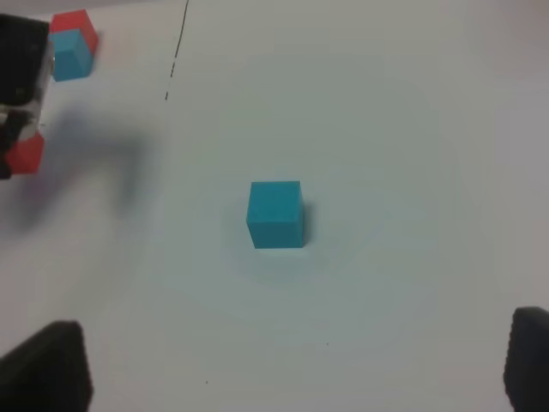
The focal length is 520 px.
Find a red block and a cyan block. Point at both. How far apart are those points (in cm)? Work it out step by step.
Red block: pixel (71, 21), depth ≈ 62.3 cm
Cyan block: pixel (275, 206), depth ≈ 40.9 cm
Gap across the image ≈ 32.6 cm
Depth gap = 62.3 - 40.9 = 21.4 cm
Straight-line distance = √(gap across the image² + depth gap²) = √(32.6² + 21.4²) = 39.0 cm
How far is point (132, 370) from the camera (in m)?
0.388
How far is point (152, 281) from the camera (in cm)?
43.4
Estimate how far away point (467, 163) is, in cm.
47.4
